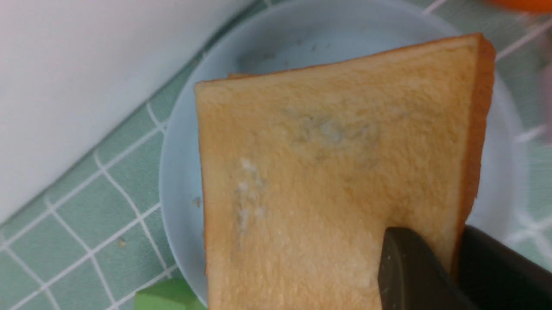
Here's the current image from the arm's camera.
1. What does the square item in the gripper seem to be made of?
Bread
2. Find the real distance, not the image one, between the held toast @ (328, 172) and the pale blue plate @ (185, 151).
around 128 millimetres
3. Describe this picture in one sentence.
A dark gripper holds a square slice of bread or toast above a pale plate on a green surface crossed with light lines.
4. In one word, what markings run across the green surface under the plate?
Lines
5. Estimate, in the real 3D scene, the distance from the spot at pixel (435, 154) to the spot at pixel (521, 225).
around 109 millimetres
6. Compared with the spot at pixel (521, 225), is the pale blue plate @ (185, 151) closer to the camera? Return a boolean.
false
7. How far does the camera sit from the held toast @ (328, 172)?
around 137 millimetres
